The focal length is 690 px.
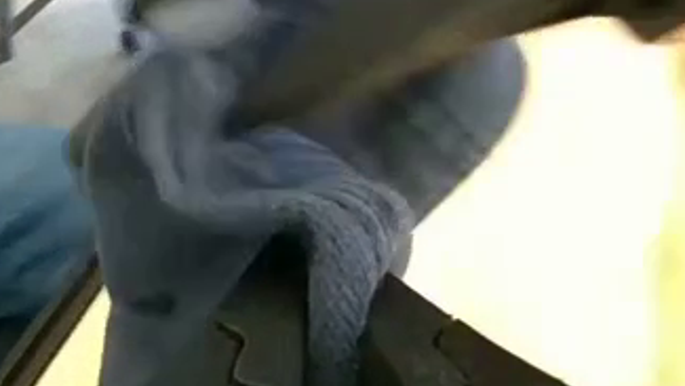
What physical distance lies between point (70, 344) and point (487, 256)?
182 millimetres

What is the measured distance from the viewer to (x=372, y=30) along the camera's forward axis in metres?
0.096

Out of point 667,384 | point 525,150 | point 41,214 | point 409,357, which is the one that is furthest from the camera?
point 41,214

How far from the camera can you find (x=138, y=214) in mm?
109

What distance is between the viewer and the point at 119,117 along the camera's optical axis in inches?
4.31

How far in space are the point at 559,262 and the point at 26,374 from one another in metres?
0.226

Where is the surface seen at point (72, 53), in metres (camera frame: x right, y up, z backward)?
(-0.787, 0.404, -1.884)

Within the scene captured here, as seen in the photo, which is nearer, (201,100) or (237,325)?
(237,325)

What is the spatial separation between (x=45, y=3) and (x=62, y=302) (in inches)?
82.79

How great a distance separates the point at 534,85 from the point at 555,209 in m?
0.083

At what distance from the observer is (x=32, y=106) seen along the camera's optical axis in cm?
174.1

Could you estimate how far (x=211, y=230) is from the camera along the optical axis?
0.327 ft

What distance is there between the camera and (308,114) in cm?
10.7

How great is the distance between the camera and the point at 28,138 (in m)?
0.678

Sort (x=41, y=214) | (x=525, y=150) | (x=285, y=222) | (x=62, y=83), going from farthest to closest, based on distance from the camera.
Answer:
(x=62, y=83), (x=41, y=214), (x=525, y=150), (x=285, y=222)

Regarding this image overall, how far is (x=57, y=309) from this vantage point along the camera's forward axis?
301 mm

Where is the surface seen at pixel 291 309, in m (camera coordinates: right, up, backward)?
(-0.006, -0.013, -0.078)

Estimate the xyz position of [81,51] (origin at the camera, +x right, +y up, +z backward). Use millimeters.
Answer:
(-758, 408, -1876)

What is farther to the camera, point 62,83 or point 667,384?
point 62,83

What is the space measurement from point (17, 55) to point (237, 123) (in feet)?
6.844

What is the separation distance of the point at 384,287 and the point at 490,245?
0.734 ft

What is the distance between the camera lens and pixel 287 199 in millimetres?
94

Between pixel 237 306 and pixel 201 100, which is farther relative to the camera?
pixel 201 100
